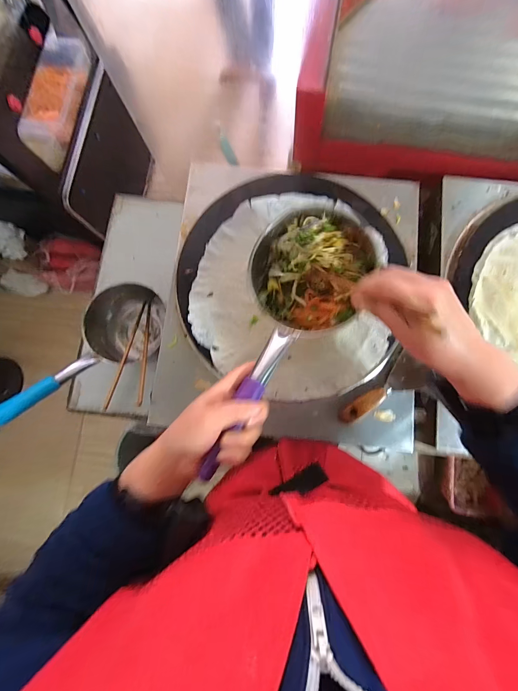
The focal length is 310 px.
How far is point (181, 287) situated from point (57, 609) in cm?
40.3

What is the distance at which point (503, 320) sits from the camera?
45.4 centimetres

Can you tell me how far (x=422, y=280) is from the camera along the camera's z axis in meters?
0.256

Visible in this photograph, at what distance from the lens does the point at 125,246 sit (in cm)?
69.2

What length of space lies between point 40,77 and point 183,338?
1237 mm

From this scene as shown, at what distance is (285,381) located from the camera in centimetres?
47.7

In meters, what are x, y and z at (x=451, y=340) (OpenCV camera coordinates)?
(0.164, -0.004, 0.248)

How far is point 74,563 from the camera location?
11.15 inches

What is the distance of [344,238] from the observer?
1.255 ft

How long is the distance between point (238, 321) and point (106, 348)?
29.9 centimetres

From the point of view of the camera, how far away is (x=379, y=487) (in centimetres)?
41.8

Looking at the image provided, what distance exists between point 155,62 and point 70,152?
1065mm

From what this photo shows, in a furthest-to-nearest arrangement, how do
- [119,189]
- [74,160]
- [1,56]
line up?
[119,189] → [74,160] → [1,56]

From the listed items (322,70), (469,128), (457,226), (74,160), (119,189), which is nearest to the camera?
(322,70)

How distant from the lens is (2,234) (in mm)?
1252

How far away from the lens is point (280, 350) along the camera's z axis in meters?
0.362

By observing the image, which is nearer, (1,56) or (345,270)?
(345,270)

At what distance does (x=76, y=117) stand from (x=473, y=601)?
141.8 cm

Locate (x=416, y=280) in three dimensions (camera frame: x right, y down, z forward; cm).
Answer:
(13.8, -5.7, 25.5)

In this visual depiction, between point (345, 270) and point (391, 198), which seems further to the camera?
point (391, 198)

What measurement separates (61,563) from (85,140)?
3.910ft

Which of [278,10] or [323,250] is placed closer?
[323,250]

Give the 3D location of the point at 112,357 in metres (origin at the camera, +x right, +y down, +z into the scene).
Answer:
(-0.294, 0.023, 0.645)
